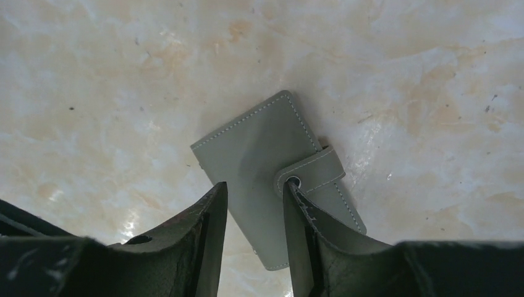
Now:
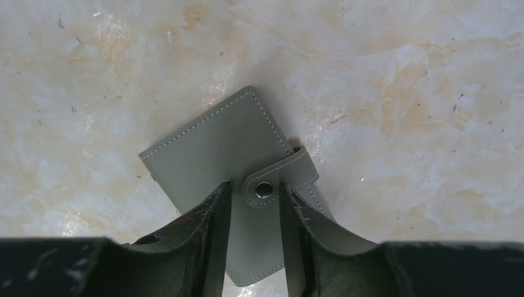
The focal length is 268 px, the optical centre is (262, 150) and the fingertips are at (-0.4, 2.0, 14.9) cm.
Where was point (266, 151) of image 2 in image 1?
[296, 147]
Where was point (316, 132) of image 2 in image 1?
[343, 130]
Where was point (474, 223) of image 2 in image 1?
[515, 229]
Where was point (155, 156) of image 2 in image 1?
[203, 147]
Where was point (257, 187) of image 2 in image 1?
[287, 181]
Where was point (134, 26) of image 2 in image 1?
[190, 40]
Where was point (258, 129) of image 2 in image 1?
[291, 129]
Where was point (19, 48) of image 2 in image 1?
[107, 61]
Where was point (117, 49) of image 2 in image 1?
[176, 59]
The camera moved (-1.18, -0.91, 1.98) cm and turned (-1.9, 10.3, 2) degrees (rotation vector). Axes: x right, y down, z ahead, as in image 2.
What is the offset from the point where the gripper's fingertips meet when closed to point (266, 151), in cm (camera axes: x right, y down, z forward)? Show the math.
Match in image 1: (296, 147)
Lens distortion: small
Corrected for the turn = (296, 147) rotated by (1.9, -10.3, -2) degrees = (247, 138)
Disparity in x = 247 - 266 = -19 px
Pixels from centre = 247 - 262 = -15 px
Depth = (focal length * move right - pixels from centre * move ahead) / disparity = (268 * (-1.18) - (-15) * 1.98) / (-19) = (-316.24 - (-29.7)) / (-19) = -286.54 / (-19) = 15.1 cm
Right of the camera = (x - centre x) * depth / focal length = (266 - 262) * 15.1 / 268 = 0.2 cm
Down from the camera = (y - centre y) * depth / focal length = (151 - 150) * 15.1 / 268 = 0.1 cm
Offset = (right, down, depth) - fingertips = (0.2, 0.1, 15.1) - (-0.4, 2.0, 14.9) = (0.6, -1.9, 0.2) cm
Between the fingers? no
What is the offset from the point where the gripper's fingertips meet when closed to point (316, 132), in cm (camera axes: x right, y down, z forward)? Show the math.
Match in image 1: (343, 130)
Lens distortion: small
Corrected for the turn = (343, 130) rotated by (1.9, -10.3, -2) degrees = (292, 120)
Disparity in x = 292 - 316 = -24 px
Pixels from centre = 292 - 262 = 30 px
Depth = (focal length * move right - pixels from centre * move ahead) / disparity = (268 * (-1.18) - 30 * 1.98) / (-24) = (-316.24 - 59.4) / (-24) = -375.64 / (-24) = 15.7 cm
Right of the camera = (x - centre x) * depth / focal length = (316 - 262) * 15.7 / 268 = 3.2 cm
Down from the camera = (y - centre y) * depth / focal length = (132 - 150) * 15.7 / 268 = -1.1 cm
Offset = (right, down, depth) - fingertips = (3.2, -1.1, 15.7) - (-0.4, 2.0, 14.9) = (3.6, -3.1, 0.8) cm
Between the fingers? no
